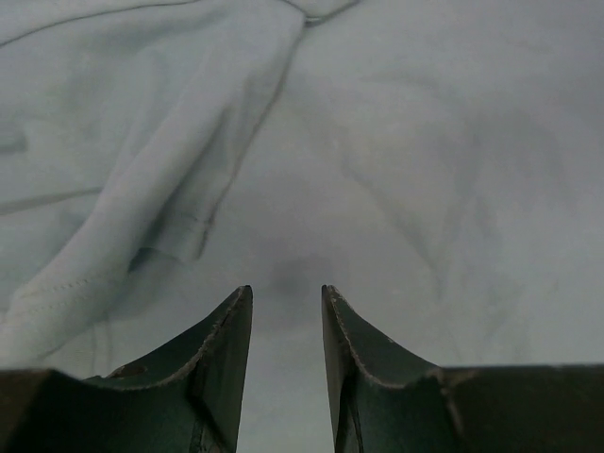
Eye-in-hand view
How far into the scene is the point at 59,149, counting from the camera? 17.3 cm
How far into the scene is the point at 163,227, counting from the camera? 18.0 cm
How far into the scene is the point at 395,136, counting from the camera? 17.7 cm
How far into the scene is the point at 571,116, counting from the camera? 17.7 cm
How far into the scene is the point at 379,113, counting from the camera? 17.5 cm
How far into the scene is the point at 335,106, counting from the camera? 17.4 cm
